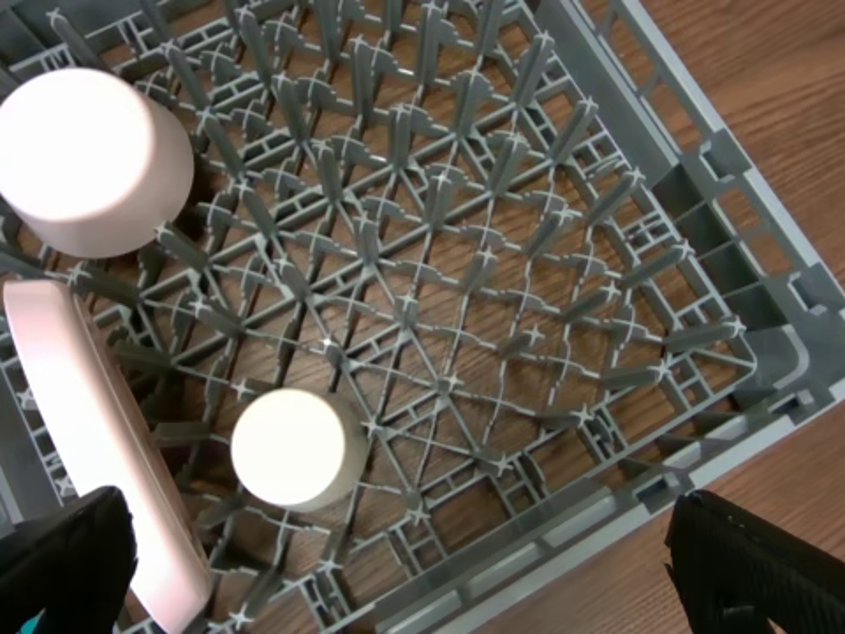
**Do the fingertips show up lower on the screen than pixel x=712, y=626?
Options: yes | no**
no

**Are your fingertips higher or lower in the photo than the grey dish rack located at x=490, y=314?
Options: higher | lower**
lower

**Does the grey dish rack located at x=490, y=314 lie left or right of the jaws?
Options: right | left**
right

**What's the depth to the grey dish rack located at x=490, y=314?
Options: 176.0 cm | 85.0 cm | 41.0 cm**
41.0 cm

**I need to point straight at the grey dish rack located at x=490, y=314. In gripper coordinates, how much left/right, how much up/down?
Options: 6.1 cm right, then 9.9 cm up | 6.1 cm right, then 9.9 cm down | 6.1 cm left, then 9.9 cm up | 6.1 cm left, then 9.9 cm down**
6.1 cm right, then 9.9 cm down

